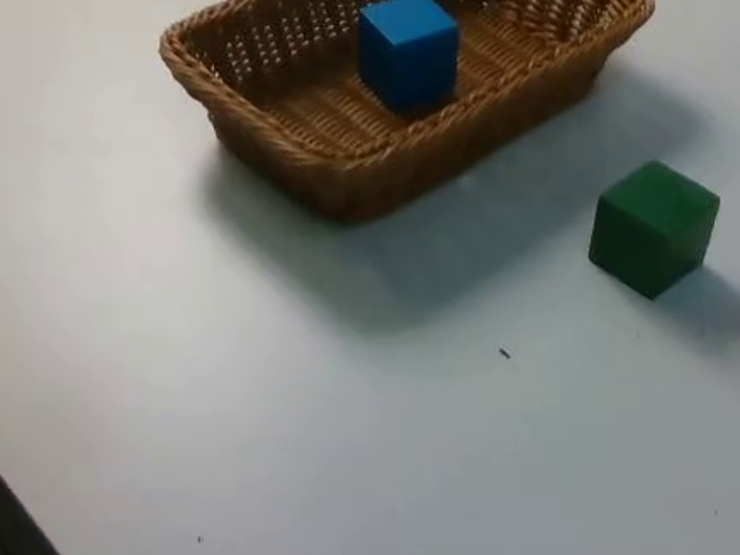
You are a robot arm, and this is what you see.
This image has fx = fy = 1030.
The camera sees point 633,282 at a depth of 60.3 cm.
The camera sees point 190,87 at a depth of 65.7 cm.
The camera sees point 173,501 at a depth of 50.5 cm.
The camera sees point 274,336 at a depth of 58.4 cm.
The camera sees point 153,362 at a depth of 57.1 cm.
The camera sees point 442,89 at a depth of 71.9 cm.
